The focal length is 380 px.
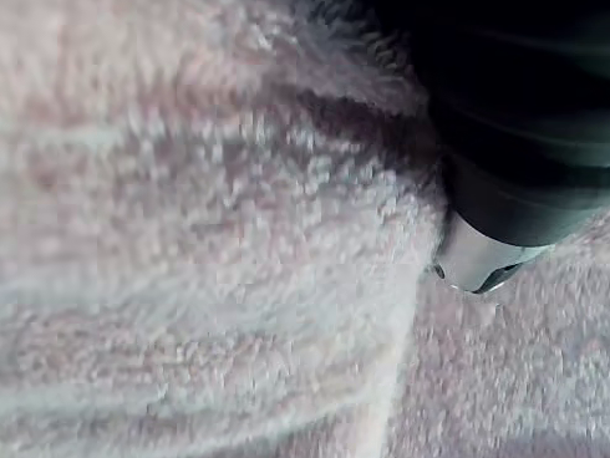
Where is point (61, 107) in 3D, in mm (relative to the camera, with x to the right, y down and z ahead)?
(-48, -24, 80)

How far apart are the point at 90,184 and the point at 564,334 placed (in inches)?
4.94

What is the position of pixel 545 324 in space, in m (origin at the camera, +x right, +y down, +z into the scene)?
(0.067, 0.027, 0.098)

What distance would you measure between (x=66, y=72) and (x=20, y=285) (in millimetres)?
50

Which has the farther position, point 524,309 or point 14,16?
point 524,309

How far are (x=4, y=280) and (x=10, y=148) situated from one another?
0.103 feet

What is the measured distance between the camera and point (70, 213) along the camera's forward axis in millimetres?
88

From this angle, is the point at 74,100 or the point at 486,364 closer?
the point at 74,100

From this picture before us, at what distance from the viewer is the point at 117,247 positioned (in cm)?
9.1

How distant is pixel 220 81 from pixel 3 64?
0.126 feet

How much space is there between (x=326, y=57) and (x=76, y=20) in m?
0.047

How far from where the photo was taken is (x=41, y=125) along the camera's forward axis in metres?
0.081

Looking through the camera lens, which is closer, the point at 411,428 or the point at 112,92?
the point at 112,92

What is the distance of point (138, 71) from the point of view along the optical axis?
0.263 feet

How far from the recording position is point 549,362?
10.1 centimetres

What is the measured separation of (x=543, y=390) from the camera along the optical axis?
0.102 meters

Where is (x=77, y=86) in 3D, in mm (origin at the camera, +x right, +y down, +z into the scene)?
(-45, -28, 79)

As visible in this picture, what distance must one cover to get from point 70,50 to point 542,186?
0.093 metres

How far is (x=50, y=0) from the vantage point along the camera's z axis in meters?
0.070

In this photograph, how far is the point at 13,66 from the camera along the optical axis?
0.074 metres

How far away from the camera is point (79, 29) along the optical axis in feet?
0.243
